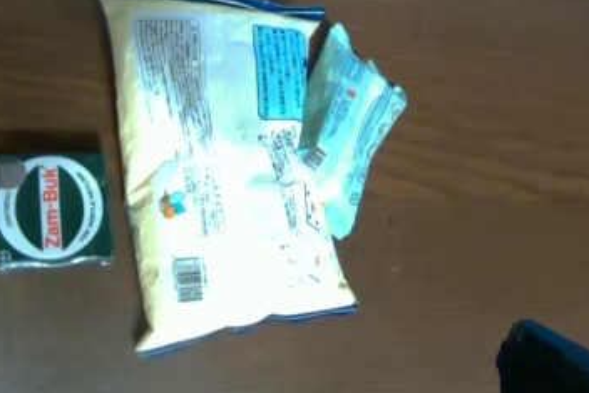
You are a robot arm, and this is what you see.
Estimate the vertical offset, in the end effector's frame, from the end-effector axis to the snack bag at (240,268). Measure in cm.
11.6cm down
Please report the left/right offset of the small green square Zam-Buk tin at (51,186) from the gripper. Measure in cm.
10.0cm to the left
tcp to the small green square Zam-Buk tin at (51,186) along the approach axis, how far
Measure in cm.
18.7cm
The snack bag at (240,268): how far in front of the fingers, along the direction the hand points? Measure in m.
0.177m
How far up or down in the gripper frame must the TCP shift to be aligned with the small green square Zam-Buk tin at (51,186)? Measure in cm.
6.9cm down
